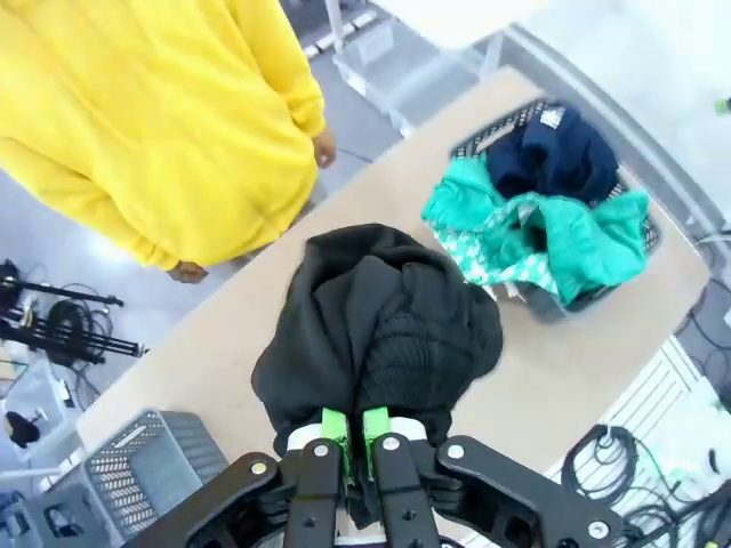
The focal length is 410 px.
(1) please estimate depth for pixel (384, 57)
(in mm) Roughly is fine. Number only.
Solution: 1804
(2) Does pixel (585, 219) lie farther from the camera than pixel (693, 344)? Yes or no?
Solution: No.
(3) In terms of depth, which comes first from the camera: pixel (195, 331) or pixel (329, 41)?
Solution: pixel (195, 331)
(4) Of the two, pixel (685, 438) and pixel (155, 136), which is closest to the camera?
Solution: pixel (155, 136)
